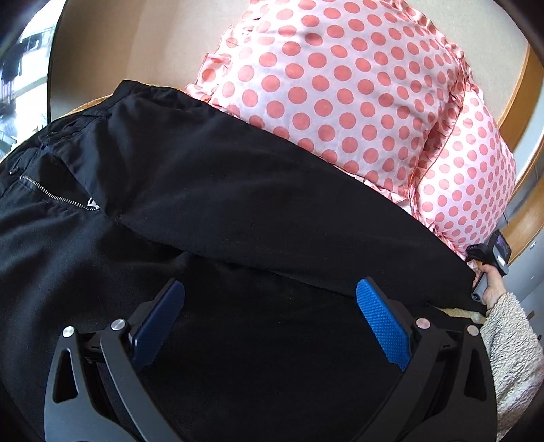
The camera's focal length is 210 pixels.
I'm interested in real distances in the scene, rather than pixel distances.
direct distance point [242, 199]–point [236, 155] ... 0.08 metres
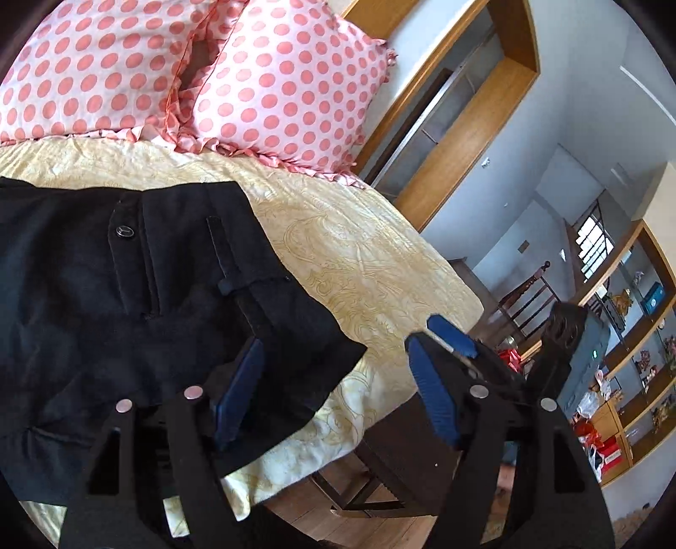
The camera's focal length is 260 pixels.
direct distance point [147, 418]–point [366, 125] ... 0.89 metres
